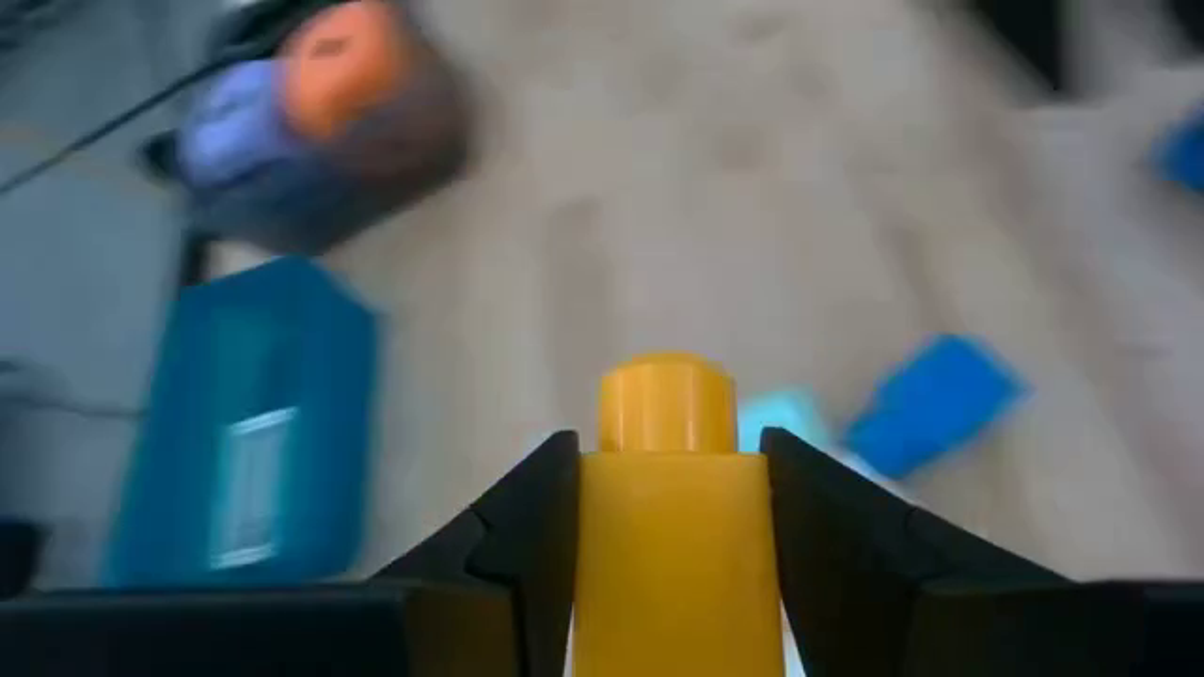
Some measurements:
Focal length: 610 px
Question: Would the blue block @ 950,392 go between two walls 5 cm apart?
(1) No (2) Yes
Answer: 2

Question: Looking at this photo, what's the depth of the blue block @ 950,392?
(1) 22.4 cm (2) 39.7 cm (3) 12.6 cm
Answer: 1

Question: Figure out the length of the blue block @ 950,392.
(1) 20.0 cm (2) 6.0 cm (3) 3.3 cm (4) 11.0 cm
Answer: 2

